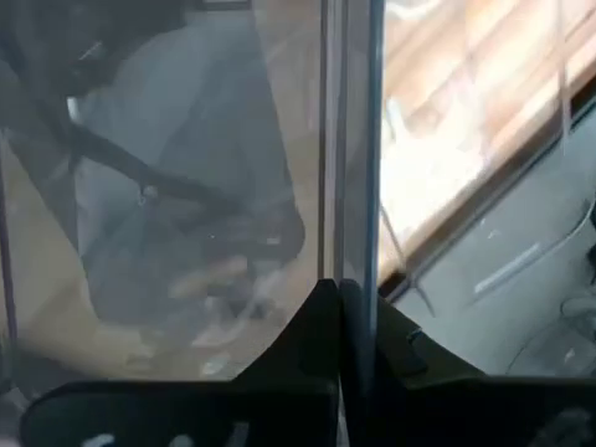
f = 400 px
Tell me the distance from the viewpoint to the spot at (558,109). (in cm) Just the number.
42.1
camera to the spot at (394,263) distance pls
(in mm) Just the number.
435
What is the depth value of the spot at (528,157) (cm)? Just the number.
43.7
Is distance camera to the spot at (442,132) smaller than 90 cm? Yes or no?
Yes.
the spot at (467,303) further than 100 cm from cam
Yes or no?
No.
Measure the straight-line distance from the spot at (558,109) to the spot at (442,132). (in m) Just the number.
0.150
